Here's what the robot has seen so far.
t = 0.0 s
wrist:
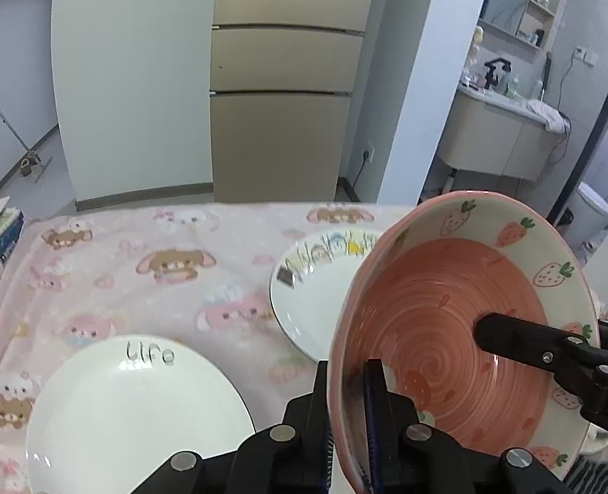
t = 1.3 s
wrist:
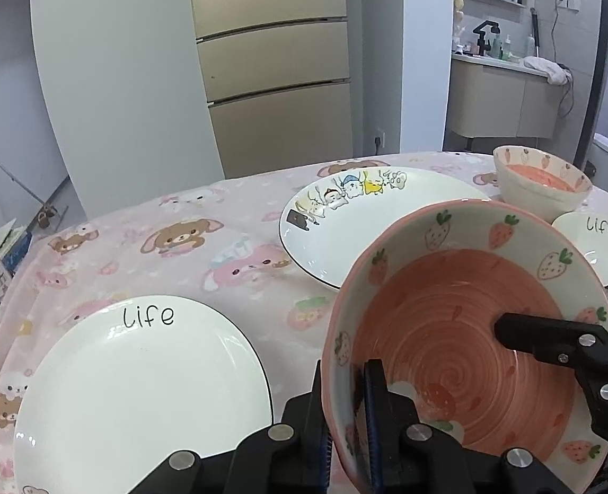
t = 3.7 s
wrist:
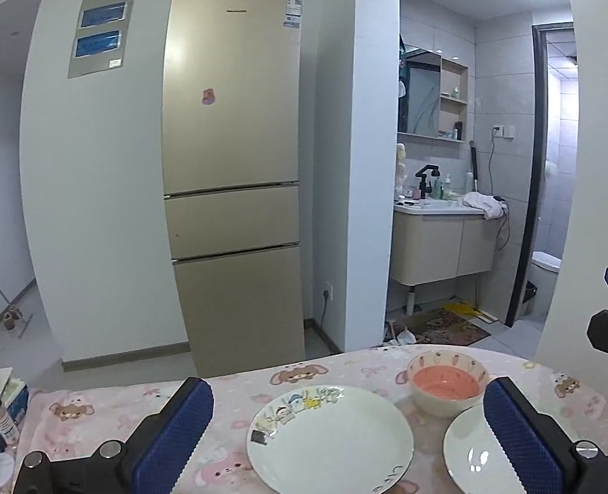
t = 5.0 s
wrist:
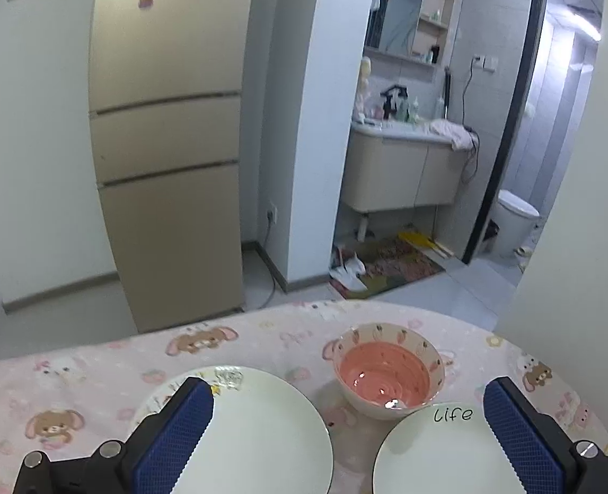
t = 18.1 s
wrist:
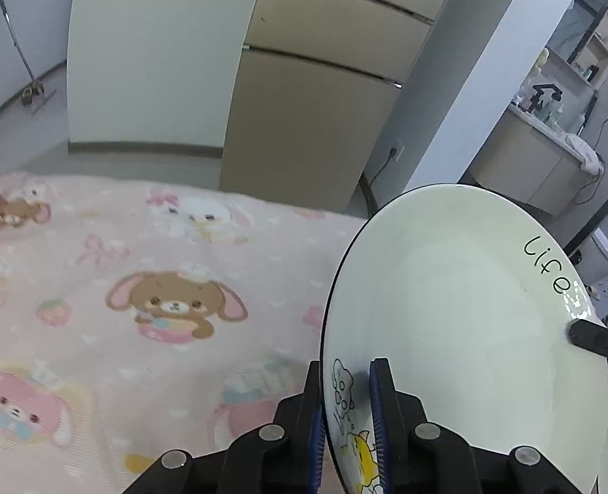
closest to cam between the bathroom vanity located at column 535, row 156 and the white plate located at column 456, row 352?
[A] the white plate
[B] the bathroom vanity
A
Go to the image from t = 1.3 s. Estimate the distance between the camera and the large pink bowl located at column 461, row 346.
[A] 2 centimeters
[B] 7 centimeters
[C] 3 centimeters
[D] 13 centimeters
D
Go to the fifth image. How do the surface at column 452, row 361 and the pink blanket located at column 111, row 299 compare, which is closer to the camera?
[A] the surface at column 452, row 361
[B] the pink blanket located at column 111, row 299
A
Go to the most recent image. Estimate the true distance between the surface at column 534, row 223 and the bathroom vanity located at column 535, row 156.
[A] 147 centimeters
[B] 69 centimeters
A
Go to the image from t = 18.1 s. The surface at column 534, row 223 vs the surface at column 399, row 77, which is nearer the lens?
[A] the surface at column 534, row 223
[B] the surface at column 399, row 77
A
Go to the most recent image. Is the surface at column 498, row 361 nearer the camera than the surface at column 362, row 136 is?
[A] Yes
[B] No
A
